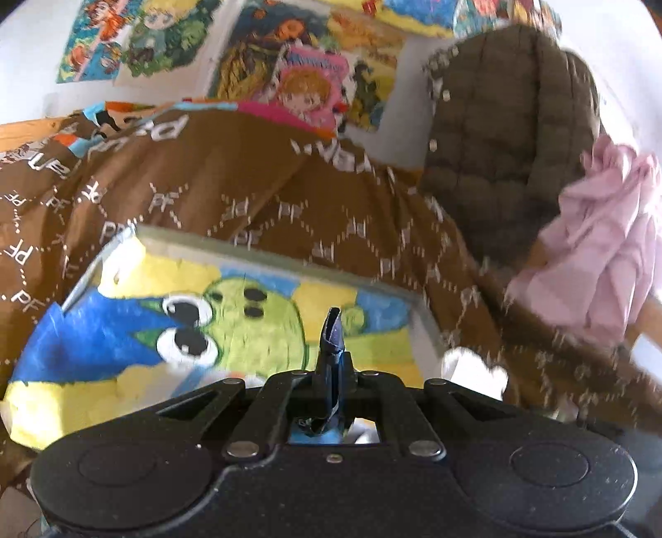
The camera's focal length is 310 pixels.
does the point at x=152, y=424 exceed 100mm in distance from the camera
No.

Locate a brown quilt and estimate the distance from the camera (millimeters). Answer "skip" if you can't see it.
x=248, y=182, 380mm

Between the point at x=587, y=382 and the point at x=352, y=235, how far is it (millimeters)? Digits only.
382

